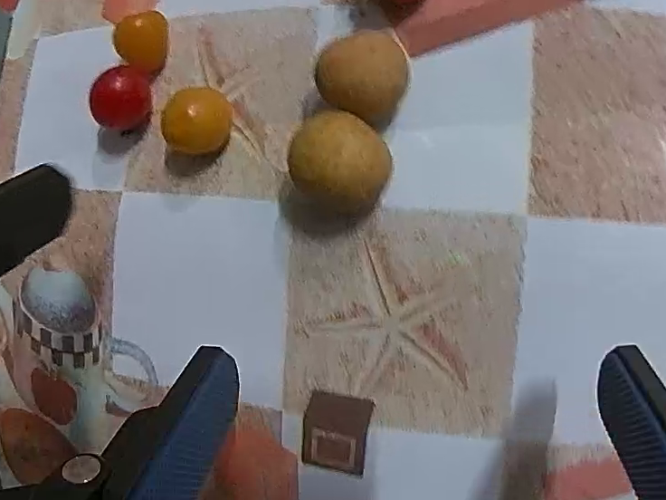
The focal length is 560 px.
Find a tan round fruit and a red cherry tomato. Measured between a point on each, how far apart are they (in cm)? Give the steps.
Tan round fruit: at (341, 165), depth ≈ 13.6 cm
Red cherry tomato: at (120, 95), depth ≈ 15.8 cm
Gap in the image plane ≈ 8.0 cm
Depth gap = 15.8 - 13.6 = 2.2 cm
Straight-line distance = √(gap in the image plane² + depth gap²) = √(8.0² + 2.2²) = 8.3 cm
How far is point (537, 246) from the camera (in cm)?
14.9
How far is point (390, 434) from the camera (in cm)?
15.1
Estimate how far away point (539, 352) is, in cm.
14.7
